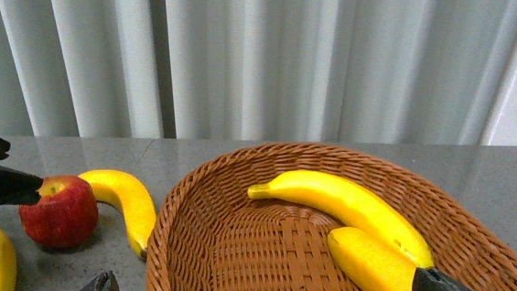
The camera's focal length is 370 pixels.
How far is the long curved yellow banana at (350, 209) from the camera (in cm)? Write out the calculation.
Actual size ≈ 15.9 cm
Endpoints: (274, 178), (424, 239)
Size in pixels = √((424 − 274)² + (239 − 178)²) = 162 px
Distance = focal length × actual size / size in pixels = 370 × 15.9 / 162 = 36.3 cm
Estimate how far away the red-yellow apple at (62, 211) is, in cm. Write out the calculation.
Actual size ≈ 7.3 cm
Endpoints: (37, 240), (88, 183)
Size in pixels = √((88 − 37)² + (240 − 183)²) = 76 px
Distance = focal length × actual size / size in pixels = 370 × 7.3 / 76 = 35.5 cm
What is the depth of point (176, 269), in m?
0.270
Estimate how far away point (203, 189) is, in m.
0.367
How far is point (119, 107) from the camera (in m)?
0.658
